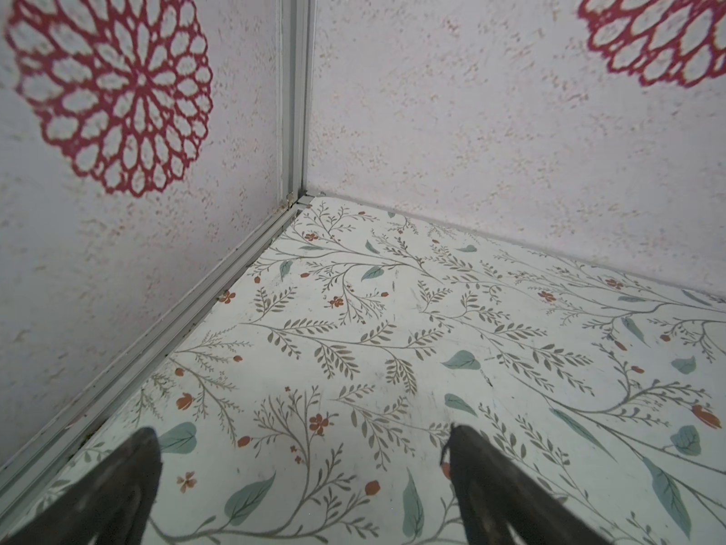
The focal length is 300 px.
[INFO] closer one (the spot at pixel column 422, row 436, the spot at pixel column 544, row 240): the spot at pixel column 422, row 436
[INFO] the floral counter at column 370, row 330/the spot at pixel column 613, row 282 farther from lens: the spot at pixel column 613, row 282
[INFO] distance camera to the spot at pixel column 509, row 330: 31 cm
